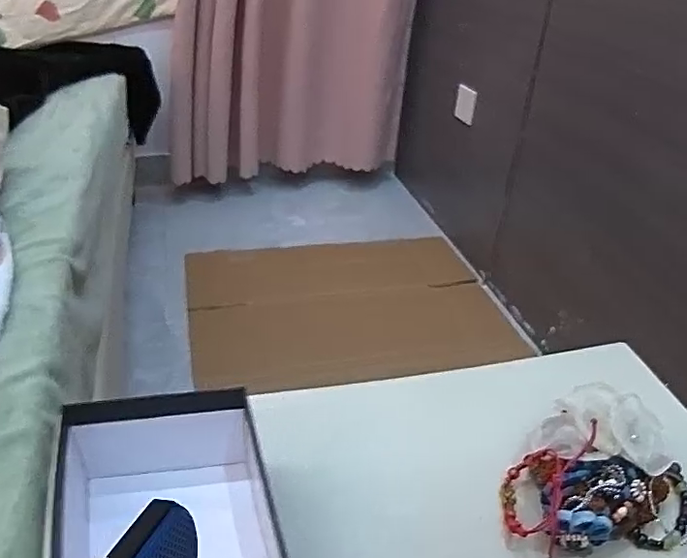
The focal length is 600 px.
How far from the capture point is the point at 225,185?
1821 mm

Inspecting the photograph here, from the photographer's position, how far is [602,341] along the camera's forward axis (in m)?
0.990

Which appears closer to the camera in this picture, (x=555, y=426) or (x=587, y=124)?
(x=555, y=426)

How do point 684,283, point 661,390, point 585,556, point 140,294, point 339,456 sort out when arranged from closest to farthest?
point 585,556
point 339,456
point 661,390
point 684,283
point 140,294

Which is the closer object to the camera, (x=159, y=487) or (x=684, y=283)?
(x=159, y=487)

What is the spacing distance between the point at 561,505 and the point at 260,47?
4.977ft

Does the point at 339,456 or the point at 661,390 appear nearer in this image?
the point at 339,456

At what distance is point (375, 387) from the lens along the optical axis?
40.7 cm

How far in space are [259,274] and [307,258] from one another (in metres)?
0.142

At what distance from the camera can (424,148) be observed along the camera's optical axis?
5.648 feet

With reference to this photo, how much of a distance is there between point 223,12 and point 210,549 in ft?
4.812

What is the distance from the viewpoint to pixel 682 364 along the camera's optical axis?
2.611ft

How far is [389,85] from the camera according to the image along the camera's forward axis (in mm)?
1699

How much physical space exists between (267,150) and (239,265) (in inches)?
19.57

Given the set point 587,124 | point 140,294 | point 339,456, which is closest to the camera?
point 339,456

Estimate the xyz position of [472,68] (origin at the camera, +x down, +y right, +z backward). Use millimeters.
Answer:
(-532, 306, -1403)

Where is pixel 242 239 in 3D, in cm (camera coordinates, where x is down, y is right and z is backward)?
(-10.2, -26.1, -152.7)

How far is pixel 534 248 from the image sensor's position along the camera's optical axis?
1.195 m

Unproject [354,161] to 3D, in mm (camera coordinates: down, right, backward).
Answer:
(-363, 27, -1824)

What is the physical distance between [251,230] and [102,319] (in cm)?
86.6

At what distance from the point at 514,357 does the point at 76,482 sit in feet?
3.313

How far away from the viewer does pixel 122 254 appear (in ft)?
3.574

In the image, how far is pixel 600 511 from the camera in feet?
0.946
